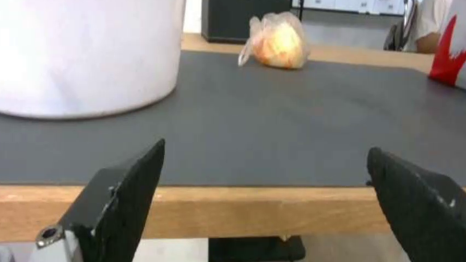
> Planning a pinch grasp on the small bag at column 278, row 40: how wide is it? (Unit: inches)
4.0 in.
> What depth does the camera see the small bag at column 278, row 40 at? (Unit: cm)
44.7 cm.
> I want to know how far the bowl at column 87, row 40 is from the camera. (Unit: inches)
8.3 in.
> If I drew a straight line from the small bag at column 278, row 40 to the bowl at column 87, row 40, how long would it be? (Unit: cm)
30.8 cm.
